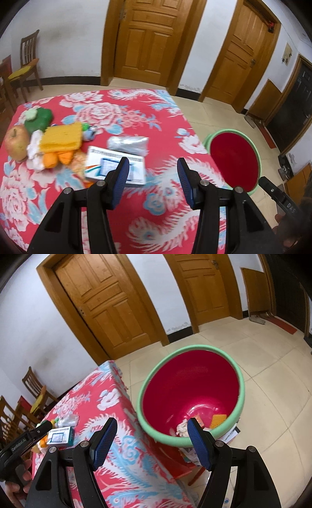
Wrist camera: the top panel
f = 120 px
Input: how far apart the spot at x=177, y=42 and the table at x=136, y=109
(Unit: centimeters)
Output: 139.1
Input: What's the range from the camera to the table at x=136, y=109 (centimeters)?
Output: 30.6
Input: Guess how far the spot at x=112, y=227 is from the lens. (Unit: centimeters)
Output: 12.1
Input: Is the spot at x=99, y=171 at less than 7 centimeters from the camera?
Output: no
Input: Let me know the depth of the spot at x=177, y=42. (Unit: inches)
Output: 47.0
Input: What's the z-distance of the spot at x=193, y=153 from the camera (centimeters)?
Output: 24.5
